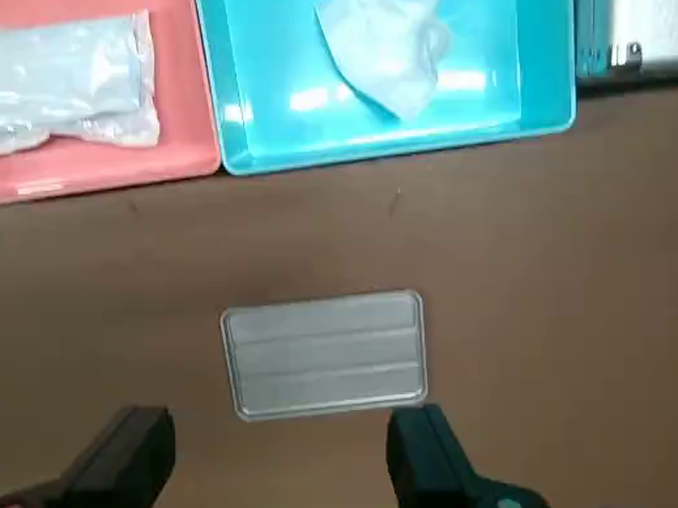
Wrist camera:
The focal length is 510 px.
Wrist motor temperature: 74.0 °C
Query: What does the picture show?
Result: A gripper's two dark jaws are near a grey rectangular item on a brown surface, with a pink tray and a blue tray behind it holding pale items.
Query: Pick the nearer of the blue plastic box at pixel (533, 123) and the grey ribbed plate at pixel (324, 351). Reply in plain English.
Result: Comparing how far the blue plastic box at pixel (533, 123) and the grey ribbed plate at pixel (324, 351) are from the camera, the nearer is the blue plastic box.
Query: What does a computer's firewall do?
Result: A firewall filters network traffic to block unwanted connections.
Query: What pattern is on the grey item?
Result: Parallel lengthwise lines
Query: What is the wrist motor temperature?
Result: The wrist motor temperature is 74.0 °C.
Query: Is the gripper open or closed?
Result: Open
